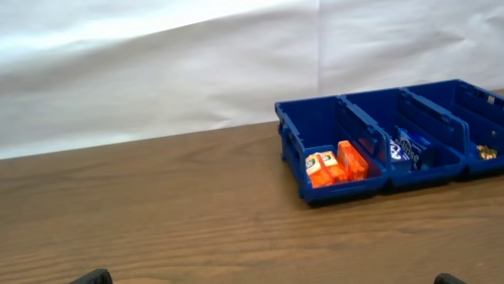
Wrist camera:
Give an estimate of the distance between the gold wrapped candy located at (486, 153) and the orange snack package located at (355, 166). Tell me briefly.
Estimated: 20.0 cm.
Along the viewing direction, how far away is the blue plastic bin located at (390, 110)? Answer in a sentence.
It's about 50.7 cm away.
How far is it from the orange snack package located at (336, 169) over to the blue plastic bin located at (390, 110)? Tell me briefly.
Roughly 17.2 cm in a straight line.
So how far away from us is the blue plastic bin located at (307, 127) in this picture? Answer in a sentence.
I'd say 49.9 cm.
